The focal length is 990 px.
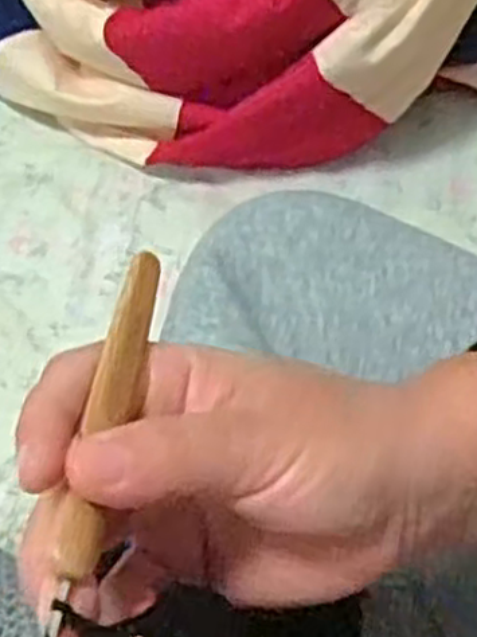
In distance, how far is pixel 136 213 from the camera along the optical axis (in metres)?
0.664

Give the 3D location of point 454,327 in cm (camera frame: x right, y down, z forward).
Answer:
(9.5, 0.3, 43.5)

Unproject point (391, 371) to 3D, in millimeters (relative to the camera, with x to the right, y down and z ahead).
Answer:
(66, 22, 426)

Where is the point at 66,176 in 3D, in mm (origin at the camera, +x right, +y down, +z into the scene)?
(-119, -99, 683)

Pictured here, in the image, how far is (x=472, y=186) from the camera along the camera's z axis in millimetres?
640

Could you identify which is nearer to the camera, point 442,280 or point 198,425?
point 198,425

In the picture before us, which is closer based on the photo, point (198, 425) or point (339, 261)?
point (198, 425)

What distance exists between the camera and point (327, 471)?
0.894 feet

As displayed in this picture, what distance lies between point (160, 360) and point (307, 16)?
338 mm

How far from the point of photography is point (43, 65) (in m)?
0.668

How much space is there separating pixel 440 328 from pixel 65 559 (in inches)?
9.25

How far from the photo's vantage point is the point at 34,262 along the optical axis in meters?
0.650

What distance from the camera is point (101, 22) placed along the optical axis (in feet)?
1.996

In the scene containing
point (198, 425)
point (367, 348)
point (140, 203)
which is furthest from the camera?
point (140, 203)

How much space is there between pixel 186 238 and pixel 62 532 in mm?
416

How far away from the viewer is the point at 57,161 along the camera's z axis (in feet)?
2.268

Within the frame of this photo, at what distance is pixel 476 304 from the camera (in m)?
0.444

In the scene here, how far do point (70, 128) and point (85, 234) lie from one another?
8.5 cm

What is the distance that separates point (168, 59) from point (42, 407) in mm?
401

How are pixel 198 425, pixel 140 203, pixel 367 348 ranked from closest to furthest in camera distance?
pixel 198 425
pixel 367 348
pixel 140 203

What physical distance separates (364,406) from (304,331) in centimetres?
15.3

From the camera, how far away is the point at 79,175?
0.681m

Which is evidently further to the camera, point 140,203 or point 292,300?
point 140,203
